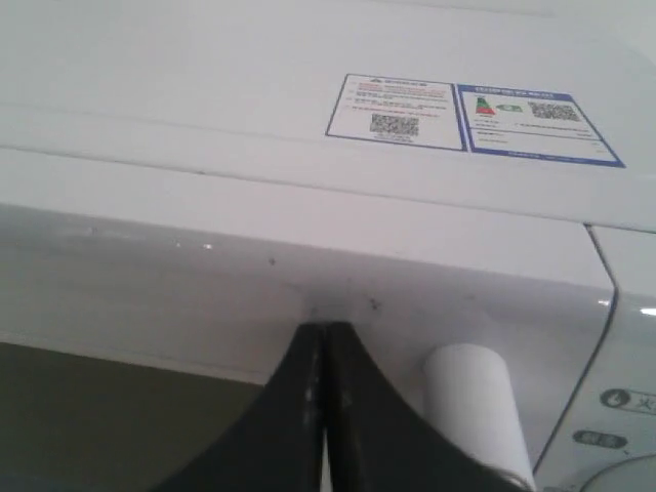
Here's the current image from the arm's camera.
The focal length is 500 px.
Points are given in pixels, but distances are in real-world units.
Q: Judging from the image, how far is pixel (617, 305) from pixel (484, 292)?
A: 2.7 cm
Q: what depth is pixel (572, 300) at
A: 10.8 cm
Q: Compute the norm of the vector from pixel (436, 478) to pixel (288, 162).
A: 10.0 cm
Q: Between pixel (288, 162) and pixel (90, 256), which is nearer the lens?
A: pixel (90, 256)
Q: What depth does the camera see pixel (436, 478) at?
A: 6.1 cm
